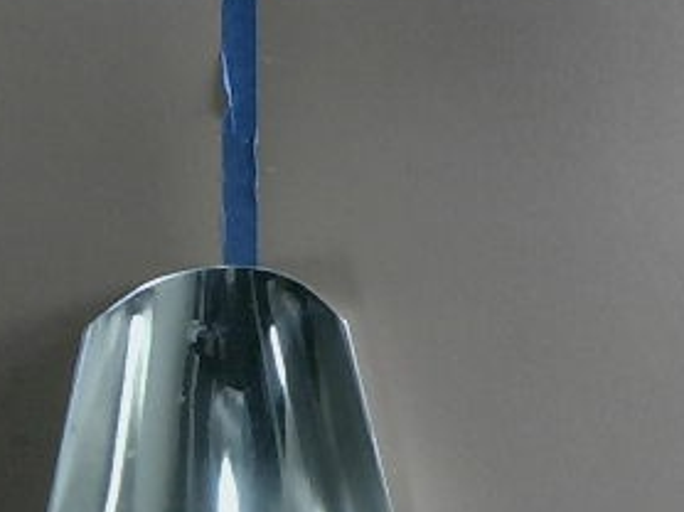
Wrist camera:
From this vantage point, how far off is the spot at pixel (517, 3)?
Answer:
about 12.6 inches
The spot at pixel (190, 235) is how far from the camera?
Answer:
about 13.0 inches
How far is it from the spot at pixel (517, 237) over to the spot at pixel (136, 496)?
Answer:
about 4.9 inches
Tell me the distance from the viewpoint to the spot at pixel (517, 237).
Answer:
about 12.9 inches
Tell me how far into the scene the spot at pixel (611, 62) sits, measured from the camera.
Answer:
about 12.6 inches
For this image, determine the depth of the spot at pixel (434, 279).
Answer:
about 13.0 inches
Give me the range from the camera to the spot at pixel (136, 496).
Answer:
about 12.4 inches
